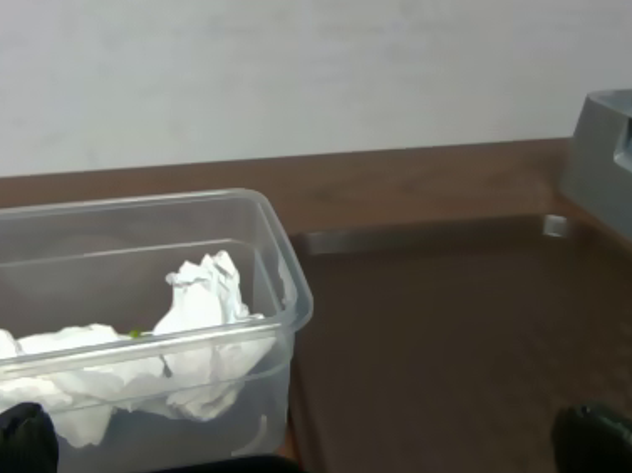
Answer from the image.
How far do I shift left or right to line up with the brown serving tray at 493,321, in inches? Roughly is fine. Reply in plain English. Measured sideways from the fingers, the position of the brown serving tray at 493,321 is 5 inches right.
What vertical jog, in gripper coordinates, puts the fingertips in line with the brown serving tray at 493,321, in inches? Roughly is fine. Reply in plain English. In the tool frame, the vertical correction needed to align with the brown serving tray at 493,321 is 6 inches down.
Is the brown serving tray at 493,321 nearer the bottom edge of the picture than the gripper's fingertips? No.
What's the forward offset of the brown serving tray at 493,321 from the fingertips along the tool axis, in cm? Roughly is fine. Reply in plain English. Only counting the approach direction, the brown serving tray at 493,321 is forward of the fingertip plane by 25 centimetres.
